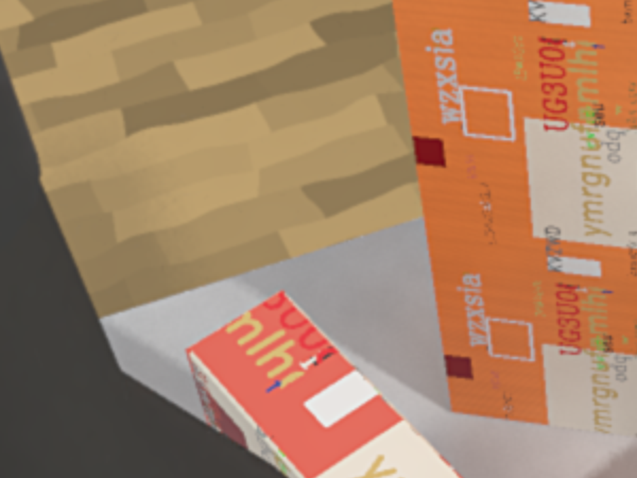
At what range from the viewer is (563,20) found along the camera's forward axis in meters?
0.421

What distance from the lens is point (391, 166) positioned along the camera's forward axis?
5.384ft

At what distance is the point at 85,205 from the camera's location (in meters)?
1.659

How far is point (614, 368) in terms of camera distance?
1.674 feet
